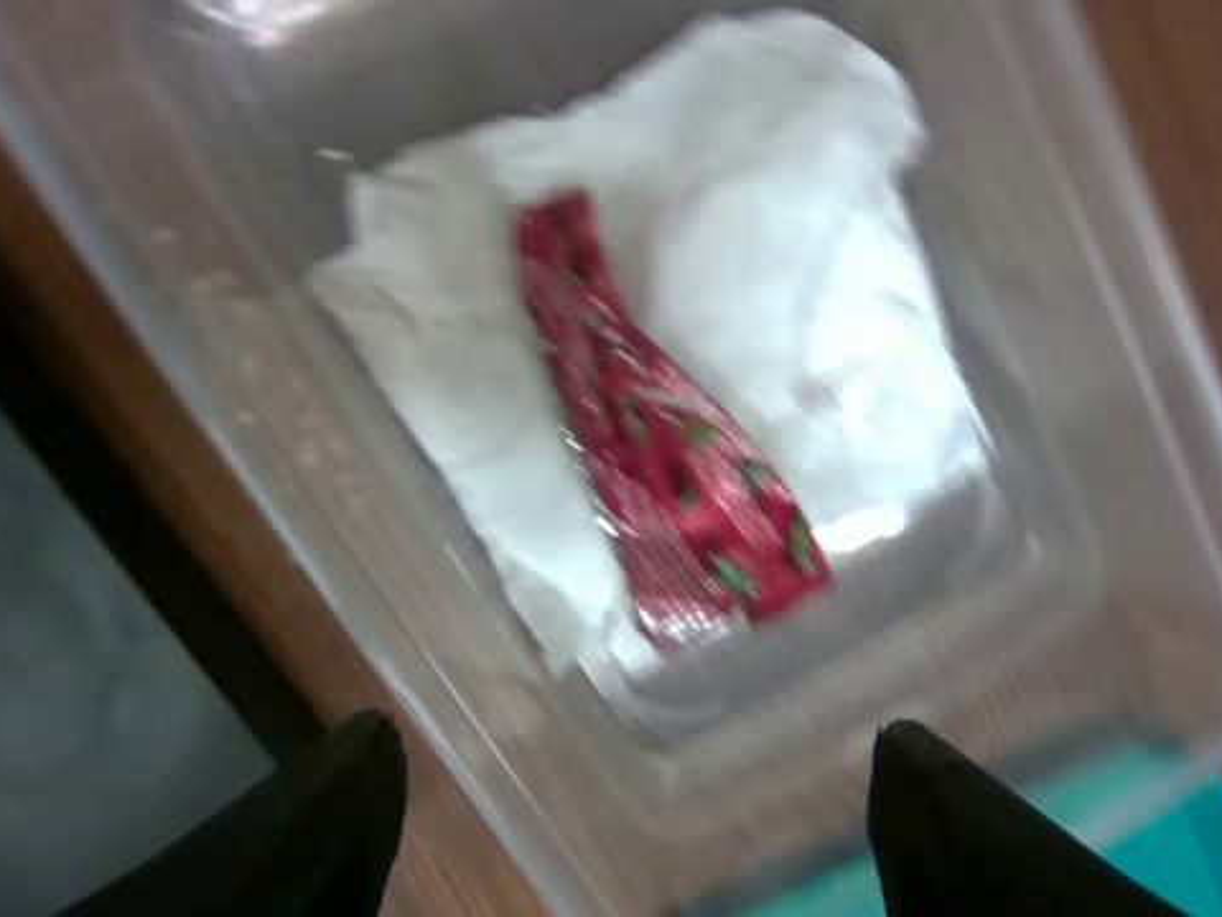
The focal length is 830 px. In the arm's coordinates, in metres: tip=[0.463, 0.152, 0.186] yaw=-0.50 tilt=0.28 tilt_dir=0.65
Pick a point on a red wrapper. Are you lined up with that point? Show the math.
Red wrapper: pixel (721, 559)
Spot straight below the gripper: (578, 480)
Error right in the picture ≈ 0.041 m
Error up in the picture ≈ -0.022 m
Picture right, in the arm's axes = (cos(yaw), sin(yaw)) = (cos(-0.50), sin(-0.50)) = (0.878, -0.479)
Picture up, in the arm's axes = (-sin(yaw), cos(yaw)) = (0.479, 0.878)
Move = error right · picture right + error up · picture up = 0.041 · (0.878, -0.479) + (-0.022) · (0.479, 0.878) = (0.025, -0.039) m
Target = tip + move = (0.463, 0.152) + (0.025, -0.039) = (0.488, 0.113) m
Length of the move = √(0.025² + (-0.039)²) = 0.046 m
Lined up (within 0.02 m)? 0.046 ≥ 0.02, so no
